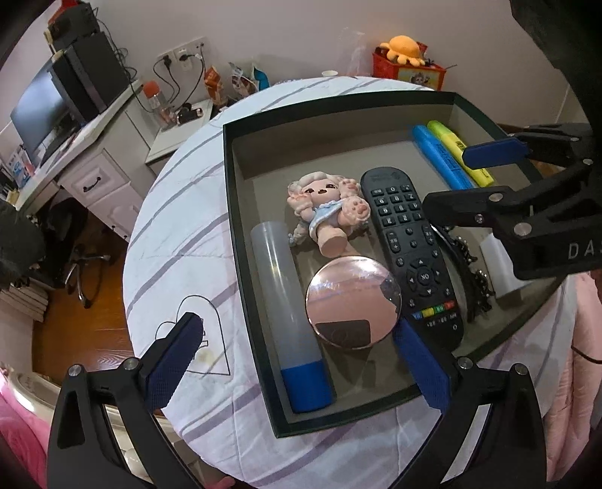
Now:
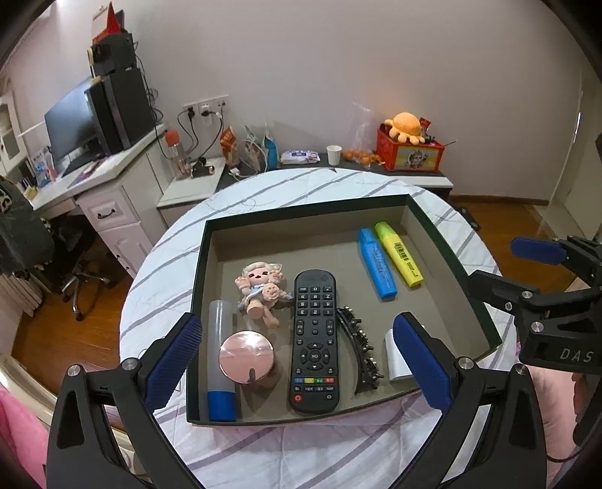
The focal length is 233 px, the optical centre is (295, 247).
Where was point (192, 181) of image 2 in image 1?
[180, 128]
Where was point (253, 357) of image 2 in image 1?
[365, 293]
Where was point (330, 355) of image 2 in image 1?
[441, 271]
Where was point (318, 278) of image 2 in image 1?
[389, 177]
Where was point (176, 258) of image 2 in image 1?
[184, 190]
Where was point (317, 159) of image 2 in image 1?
hidden
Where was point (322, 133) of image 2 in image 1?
[314, 61]
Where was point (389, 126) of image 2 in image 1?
[386, 49]
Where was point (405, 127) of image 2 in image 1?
[404, 49]
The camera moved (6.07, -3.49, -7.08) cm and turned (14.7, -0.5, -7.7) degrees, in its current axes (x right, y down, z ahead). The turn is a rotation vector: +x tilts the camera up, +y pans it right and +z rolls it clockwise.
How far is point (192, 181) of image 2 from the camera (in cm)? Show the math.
In image 1: (180, 128)
Lens distortion: too large to triangulate
Depth by eye ≈ 102.0 cm
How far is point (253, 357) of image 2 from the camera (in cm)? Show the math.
In image 1: (365, 293)
Lens distortion: too large to triangulate
Depth by eye ≈ 16.4 cm
